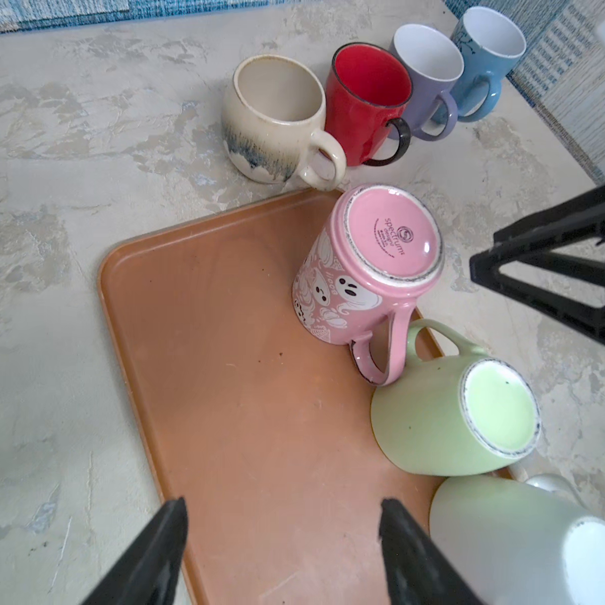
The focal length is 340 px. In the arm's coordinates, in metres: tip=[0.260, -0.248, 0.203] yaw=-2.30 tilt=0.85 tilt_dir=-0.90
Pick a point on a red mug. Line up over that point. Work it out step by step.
Red mug: at (368, 80)
Going straight down, the gripper lands at: (235, 451)
Gap right in the picture ≈ 0.131 m
Gap up in the picture ≈ 0.358 m
Picture right, in the arm's axes = (cos(yaw), sin(yaw)) = (cos(-2.30), sin(-2.30)) = (-0.666, -0.746)
Picture up, in the arm's axes = (-sin(yaw), cos(yaw)) = (0.746, -0.666)
Move = gap right × picture right + gap up × picture up = 0.131 × (-0.666, -0.746) + 0.358 × (0.746, -0.666) = (0.180, -0.336) m
New position = tip + move = (0.260, -0.248) + (0.180, -0.336) = (0.440, -0.584) m
Distance to move = √(0.180² + (-0.336)²) = 0.381 m
Lined up before the move (within 0.02 m)? 0.381 ≥ 0.02, so no
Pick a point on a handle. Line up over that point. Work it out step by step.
Handle: at (321, 139)
Going straight down, the gripper lands at: (235, 451)
Gap right in the picture ≈ 0.063 m
Gap up in the picture ≈ 0.245 m
Picture right, in the arm's axes = (cos(yaw), sin(yaw)) = (cos(-2.30), sin(-2.30)) = (-0.666, -0.746)
Picture up, in the arm's axes = (-sin(yaw), cos(yaw)) = (0.746, -0.666)
Move = gap right × picture right + gap up × picture up = 0.063 × (-0.666, -0.746) + 0.245 × (0.746, -0.666) = (0.141, -0.210) m
New position = tip + move = (0.260, -0.248) + (0.141, -0.210) = (0.401, -0.458) m
Distance to move = √(0.141² + (-0.210)²) = 0.253 m
Lined up before the move (within 0.02 m)? 0.253 ≥ 0.02, so no
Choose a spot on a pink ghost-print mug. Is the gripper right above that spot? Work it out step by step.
Pink ghost-print mug: at (375, 261)
Going straight down, the gripper lands at: (235, 451)
Gap right in the picture ≈ 0.078 m
Gap up in the picture ≈ 0.110 m
Picture right, in the arm's axes = (cos(yaw), sin(yaw)) = (cos(-2.30), sin(-2.30)) = (-0.666, -0.746)
Picture up, in the arm's axes = (-sin(yaw), cos(yaw)) = (0.746, -0.666)
Move = gap right × picture right + gap up × picture up = 0.078 × (-0.666, -0.746) + 0.110 × (0.746, -0.666) = (0.030, -0.131) m
New position = tip + move = (0.260, -0.248) + (0.030, -0.131) = (0.290, -0.379) m
Distance to move = √(0.030² + (-0.131)²) = 0.134 m
Lined up (within 0.02 m)? 0.134 ≥ 0.02, so no
